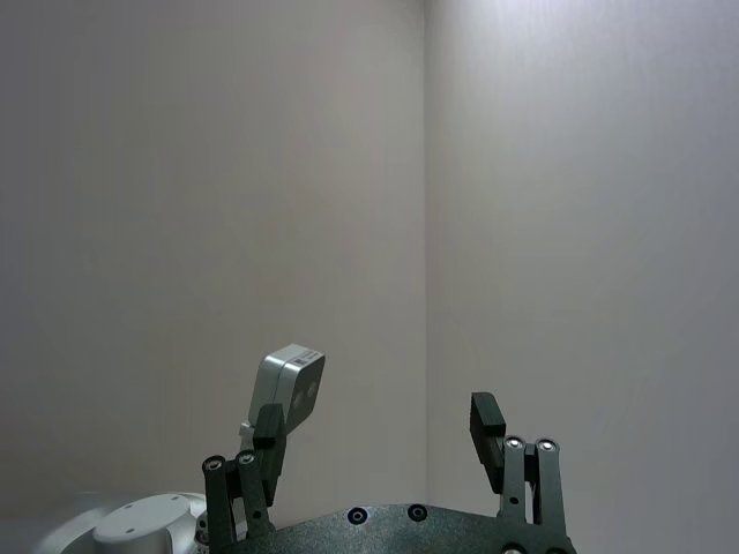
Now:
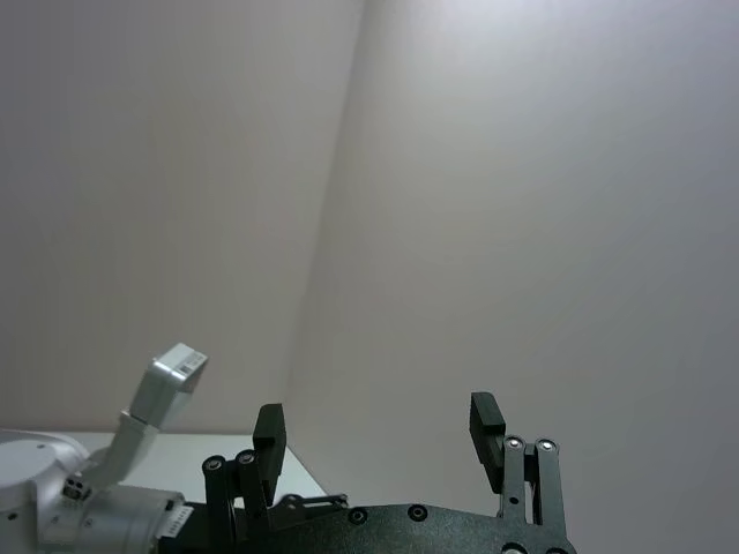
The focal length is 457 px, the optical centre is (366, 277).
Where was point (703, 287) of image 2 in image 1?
out of view
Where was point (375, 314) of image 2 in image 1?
[505, 348]
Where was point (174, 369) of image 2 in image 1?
[288, 362]
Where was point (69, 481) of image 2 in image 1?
[200, 524]
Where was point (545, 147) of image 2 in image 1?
[652, 91]
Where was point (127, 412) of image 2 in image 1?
[247, 423]
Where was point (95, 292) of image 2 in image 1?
[223, 385]
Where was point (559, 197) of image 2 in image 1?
[689, 131]
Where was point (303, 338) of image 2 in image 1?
[432, 403]
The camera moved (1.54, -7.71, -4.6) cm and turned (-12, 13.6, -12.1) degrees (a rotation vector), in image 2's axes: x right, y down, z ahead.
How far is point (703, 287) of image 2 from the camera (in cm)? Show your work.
In image 1: out of view, so can't triangulate
Estimated depth: about 33.2 cm
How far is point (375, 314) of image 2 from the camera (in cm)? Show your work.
In image 1: (505, 348)
Lens distortion: small
With the camera's turn undone = (505, 348) rotated by (12, -13.6, 12.1) degrees = (385, 266)
Disparity in y = 266 - 314 = -48 px
Pixels from centre = 266 - 277 = -11 px
Depth = (focal length * move down - pixels from centre * move ahead) / disparity = (457 * (-7.71) - (-11) * (-4.6)) / (-48) = (-3523.47 - 50.6) / (-48) = -3574.07 / (-48) = 74.5 cm
